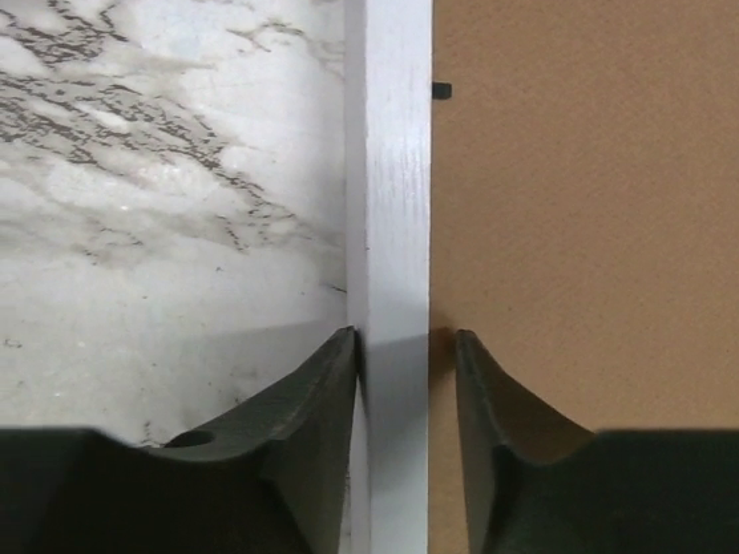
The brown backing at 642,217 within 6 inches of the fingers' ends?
Yes.
